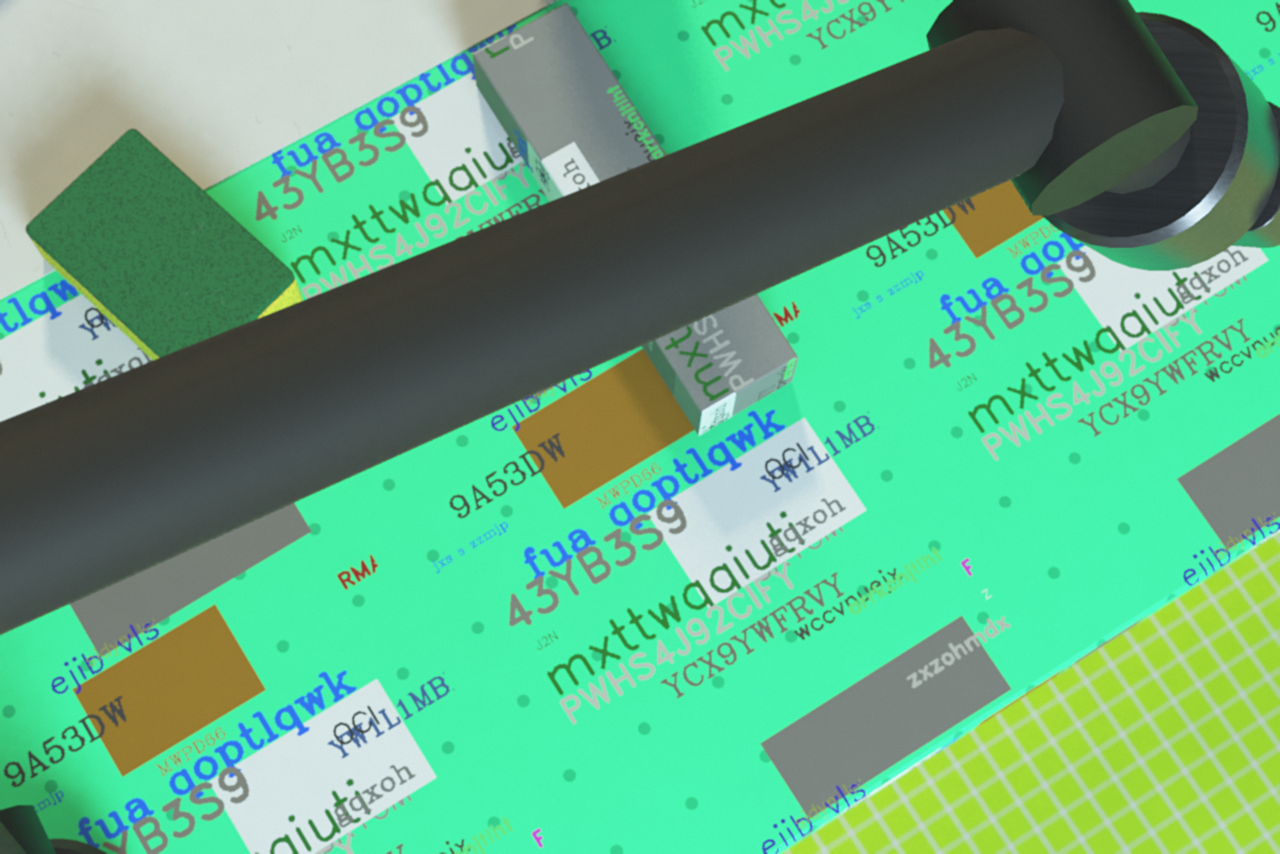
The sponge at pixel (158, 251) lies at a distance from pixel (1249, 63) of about 49.6 centimeters.
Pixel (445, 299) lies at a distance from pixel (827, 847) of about 122.5 centimeters.
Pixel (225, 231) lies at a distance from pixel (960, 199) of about 45.6 centimeters.
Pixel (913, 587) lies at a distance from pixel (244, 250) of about 31.9 centimeters.
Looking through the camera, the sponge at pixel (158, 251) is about 100.3 centimeters away.
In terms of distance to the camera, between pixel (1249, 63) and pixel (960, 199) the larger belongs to pixel (1249, 63).
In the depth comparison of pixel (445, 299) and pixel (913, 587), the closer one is pixel (445, 299).
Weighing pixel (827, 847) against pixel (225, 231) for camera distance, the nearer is pixel (225, 231).
